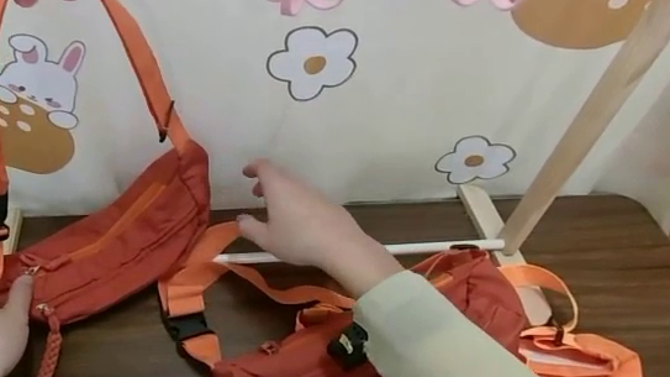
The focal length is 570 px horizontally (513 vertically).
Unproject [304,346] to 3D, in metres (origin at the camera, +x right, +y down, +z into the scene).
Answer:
(-0.029, 0.168, 0.547)

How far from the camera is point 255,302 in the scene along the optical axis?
0.614 meters

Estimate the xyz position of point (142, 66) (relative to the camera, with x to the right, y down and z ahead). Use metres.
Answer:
(-0.156, -0.112, 0.455)

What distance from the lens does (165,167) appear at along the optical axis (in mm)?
564

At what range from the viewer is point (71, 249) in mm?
573

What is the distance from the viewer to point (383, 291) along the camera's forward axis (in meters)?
0.455

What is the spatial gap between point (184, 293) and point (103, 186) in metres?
0.198

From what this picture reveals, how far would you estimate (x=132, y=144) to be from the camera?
59.8 cm

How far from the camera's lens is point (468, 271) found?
60.3 cm

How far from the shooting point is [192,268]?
60.3 cm

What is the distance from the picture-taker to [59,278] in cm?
54.6

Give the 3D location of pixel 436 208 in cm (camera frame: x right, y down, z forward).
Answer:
(13.0, 3.1, 80.5)

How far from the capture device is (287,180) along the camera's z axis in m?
0.532
